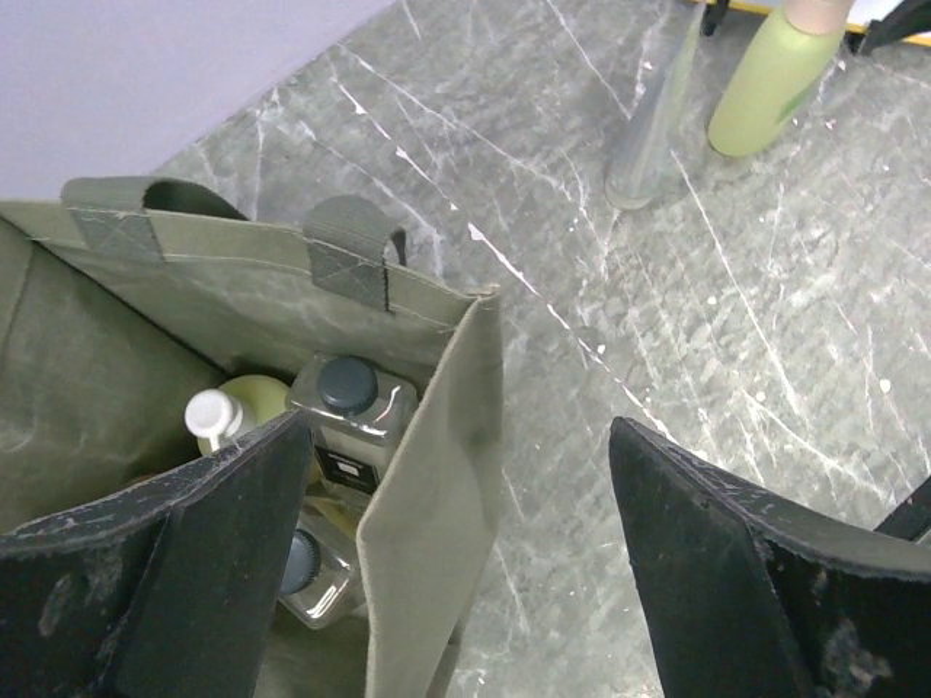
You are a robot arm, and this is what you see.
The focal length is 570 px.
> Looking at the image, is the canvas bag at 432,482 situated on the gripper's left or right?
left
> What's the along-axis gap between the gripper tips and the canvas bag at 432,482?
34 millimeters
